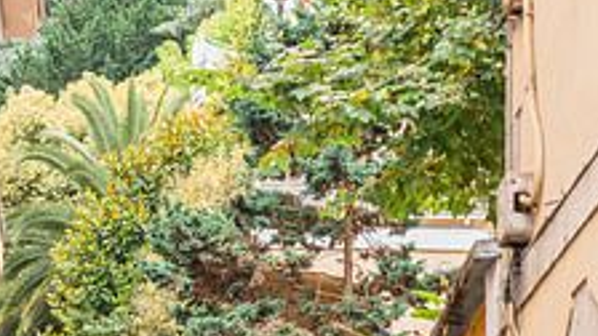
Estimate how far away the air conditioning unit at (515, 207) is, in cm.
1168.0
